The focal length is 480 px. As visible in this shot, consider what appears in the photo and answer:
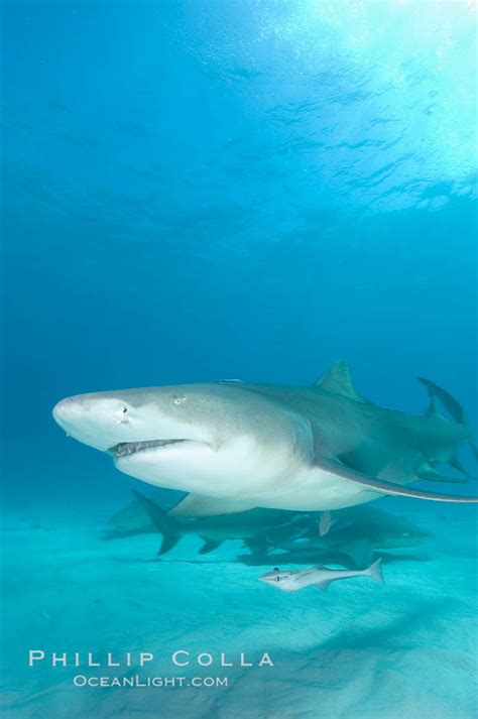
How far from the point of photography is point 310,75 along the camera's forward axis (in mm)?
18516

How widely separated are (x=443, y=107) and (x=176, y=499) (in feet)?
60.4

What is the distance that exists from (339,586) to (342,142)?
2116 centimetres

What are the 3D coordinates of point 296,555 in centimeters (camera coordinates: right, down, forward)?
(87, 292, 720)

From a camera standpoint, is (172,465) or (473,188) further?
(473,188)

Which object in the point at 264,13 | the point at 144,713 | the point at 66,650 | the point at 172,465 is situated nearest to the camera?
the point at 172,465

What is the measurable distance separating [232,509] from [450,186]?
26.1m

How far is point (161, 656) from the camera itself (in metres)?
4.29

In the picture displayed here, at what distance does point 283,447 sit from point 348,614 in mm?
2979

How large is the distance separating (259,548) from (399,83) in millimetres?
18610

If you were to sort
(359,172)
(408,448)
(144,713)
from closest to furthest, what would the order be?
(144,713) < (408,448) < (359,172)

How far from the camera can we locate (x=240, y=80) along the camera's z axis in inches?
741

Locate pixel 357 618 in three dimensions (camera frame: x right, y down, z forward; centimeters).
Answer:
(125, 273, 508)

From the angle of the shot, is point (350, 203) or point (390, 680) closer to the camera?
point (390, 680)

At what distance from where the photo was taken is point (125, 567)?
8.02m

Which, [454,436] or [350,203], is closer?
[454,436]

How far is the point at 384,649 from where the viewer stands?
420 cm

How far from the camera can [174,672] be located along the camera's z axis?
4.00 m

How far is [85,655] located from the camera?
175 inches

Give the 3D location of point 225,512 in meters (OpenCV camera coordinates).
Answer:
(-0.13, 1.42, 4.47)

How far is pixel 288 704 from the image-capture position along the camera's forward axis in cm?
340

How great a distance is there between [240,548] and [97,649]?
6099mm

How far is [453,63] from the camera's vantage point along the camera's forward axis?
16922mm
